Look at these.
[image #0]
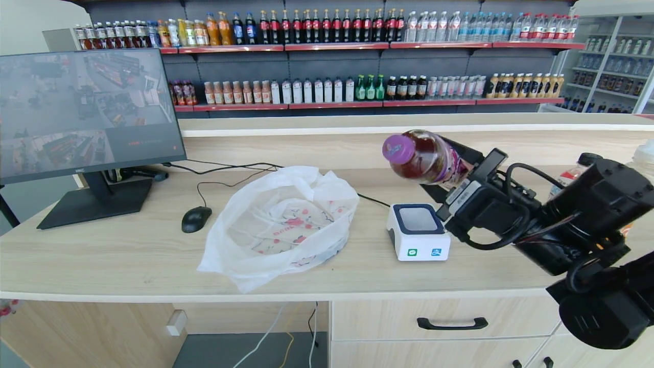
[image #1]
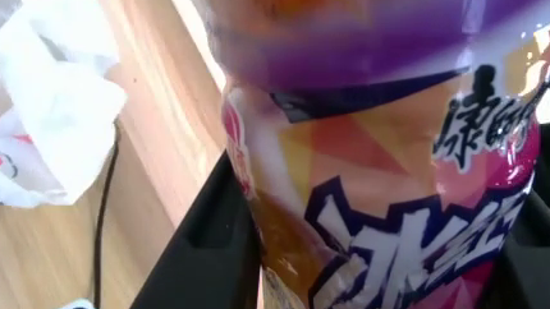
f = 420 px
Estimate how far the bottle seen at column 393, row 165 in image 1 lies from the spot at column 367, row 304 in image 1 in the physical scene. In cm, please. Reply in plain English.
About 3.0 cm.

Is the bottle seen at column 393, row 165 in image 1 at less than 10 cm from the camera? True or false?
true

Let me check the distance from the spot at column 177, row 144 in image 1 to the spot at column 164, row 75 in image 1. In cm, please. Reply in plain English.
About 9.7 cm apart.

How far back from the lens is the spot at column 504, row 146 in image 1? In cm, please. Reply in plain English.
About 6.3 cm.

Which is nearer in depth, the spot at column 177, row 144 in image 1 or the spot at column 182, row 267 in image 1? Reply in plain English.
That's the spot at column 182, row 267 in image 1.

